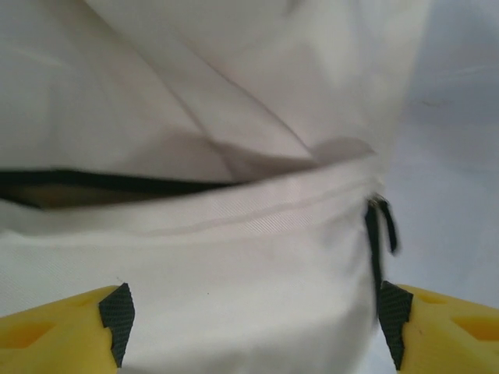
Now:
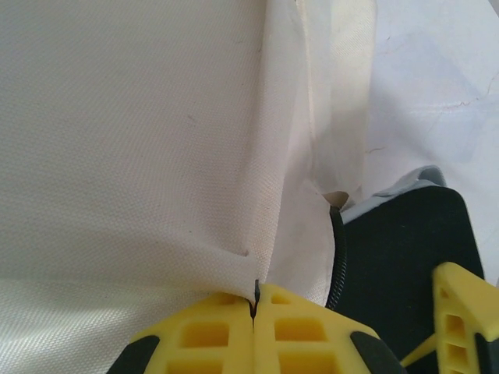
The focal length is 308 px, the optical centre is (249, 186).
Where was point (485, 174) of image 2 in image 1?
out of view
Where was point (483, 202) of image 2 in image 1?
out of view
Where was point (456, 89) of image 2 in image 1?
out of view
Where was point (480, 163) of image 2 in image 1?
out of view
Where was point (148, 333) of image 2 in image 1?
on the gripper
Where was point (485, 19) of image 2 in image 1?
out of view
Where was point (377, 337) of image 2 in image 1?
on the gripper
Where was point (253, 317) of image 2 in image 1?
on the gripper
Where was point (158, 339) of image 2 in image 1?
on the gripper
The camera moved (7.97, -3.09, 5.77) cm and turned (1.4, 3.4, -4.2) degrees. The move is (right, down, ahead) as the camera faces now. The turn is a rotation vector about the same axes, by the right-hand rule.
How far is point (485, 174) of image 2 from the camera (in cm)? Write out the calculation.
Same point in image 1: out of view, so can't triangulate
Depth ≈ 42.6 cm
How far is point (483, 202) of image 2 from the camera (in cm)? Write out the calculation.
Same point in image 1: out of view, so can't triangulate
Depth ≈ 43.9 cm
